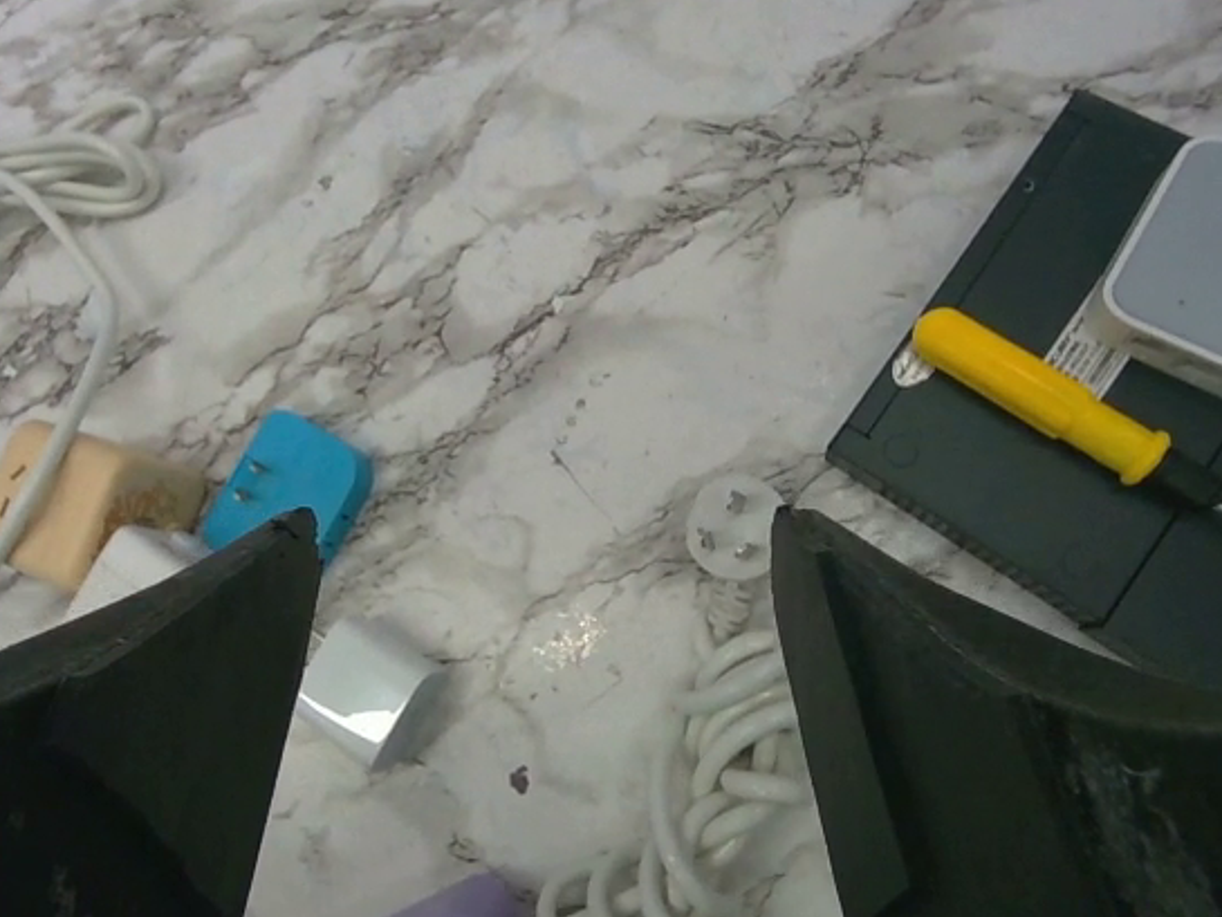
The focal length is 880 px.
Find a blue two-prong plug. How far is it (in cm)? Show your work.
Position in the image: (294, 465)
Edges: (236, 471), (346, 533)
Apparent span = √((346 - 236)² + (533 - 471)²) = 126 px
True span ≈ 5.4 cm
Depth = focal length × true span / apparent span = 880 × 5.4 / 126 = 37.7 cm
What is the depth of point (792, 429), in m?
0.332
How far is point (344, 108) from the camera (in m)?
0.418
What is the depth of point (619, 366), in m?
0.354
